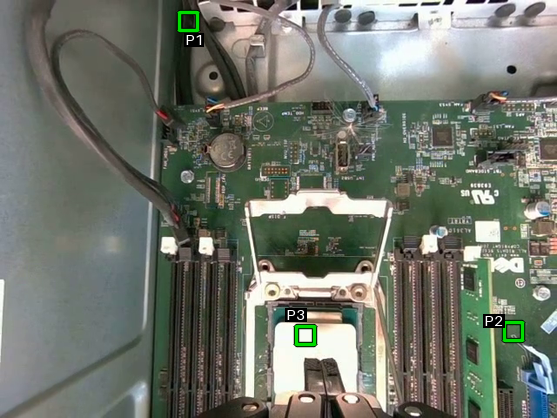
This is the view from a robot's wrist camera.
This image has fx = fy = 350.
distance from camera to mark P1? 9 inches
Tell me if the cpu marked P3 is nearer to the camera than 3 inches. no
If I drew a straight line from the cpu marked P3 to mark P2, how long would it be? 4 inches
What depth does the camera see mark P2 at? 7 inches
